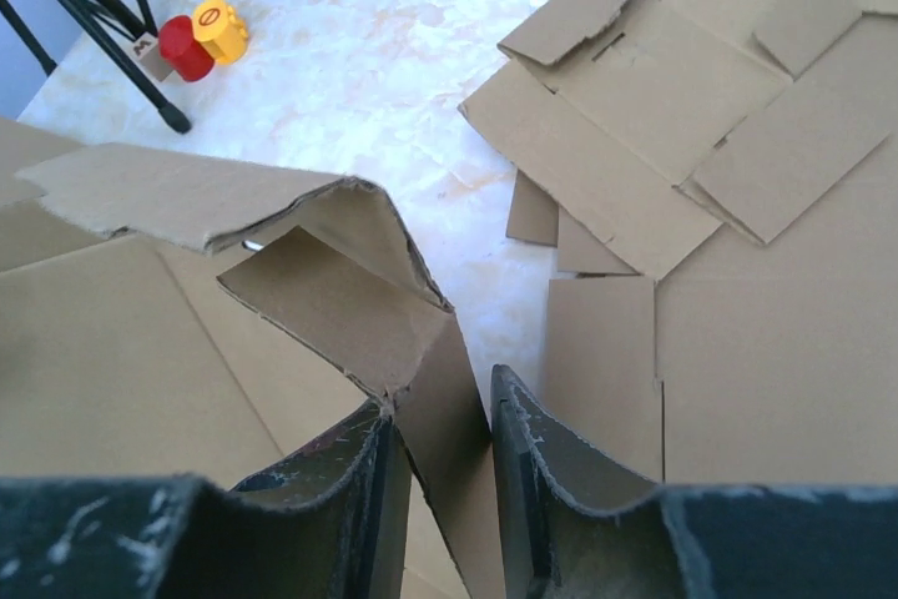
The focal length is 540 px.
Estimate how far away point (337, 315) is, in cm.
12.0
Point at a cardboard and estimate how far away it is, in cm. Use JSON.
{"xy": [796, 146], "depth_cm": 30.8}
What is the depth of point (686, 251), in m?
0.306
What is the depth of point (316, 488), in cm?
7.0
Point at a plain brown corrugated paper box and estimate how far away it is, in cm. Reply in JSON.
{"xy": [124, 371], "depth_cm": 23.5}
